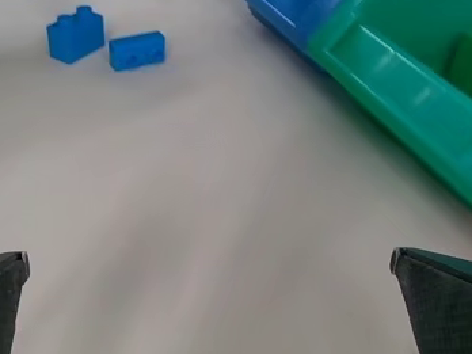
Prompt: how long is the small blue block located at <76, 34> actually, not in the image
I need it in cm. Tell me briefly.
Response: Around 3.4 centimetres, longest side.

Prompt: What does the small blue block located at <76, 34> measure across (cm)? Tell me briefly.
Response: 2.4 centimetres or so.

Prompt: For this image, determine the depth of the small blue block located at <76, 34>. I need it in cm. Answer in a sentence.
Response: It's roughly 29.1 centimetres from the lens.

